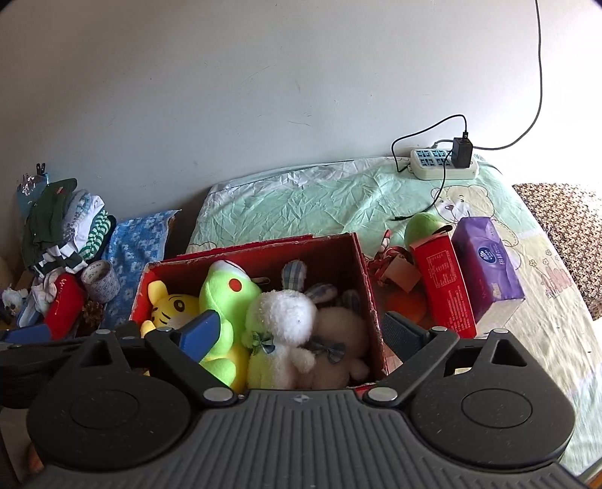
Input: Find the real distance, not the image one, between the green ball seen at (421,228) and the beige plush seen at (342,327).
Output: The Euclidean distance from the green ball seen at (421,228) to the beige plush seen at (342,327) measures 20.2 cm.
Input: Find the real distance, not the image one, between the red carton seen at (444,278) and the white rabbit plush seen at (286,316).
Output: The Euclidean distance from the red carton seen at (444,278) to the white rabbit plush seen at (286,316) measures 17.6 cm.
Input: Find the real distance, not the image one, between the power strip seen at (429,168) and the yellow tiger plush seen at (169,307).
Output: The Euclidean distance from the power strip seen at (429,168) to the yellow tiger plush seen at (169,307) measures 57.5 cm.
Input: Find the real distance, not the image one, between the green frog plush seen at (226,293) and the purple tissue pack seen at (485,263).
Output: The Euclidean distance from the green frog plush seen at (226,293) to the purple tissue pack seen at (485,263) measures 32.0 cm.
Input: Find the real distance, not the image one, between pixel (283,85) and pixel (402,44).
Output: The Euclidean distance from pixel (283,85) to pixel (402,44) measures 27.8 cm.
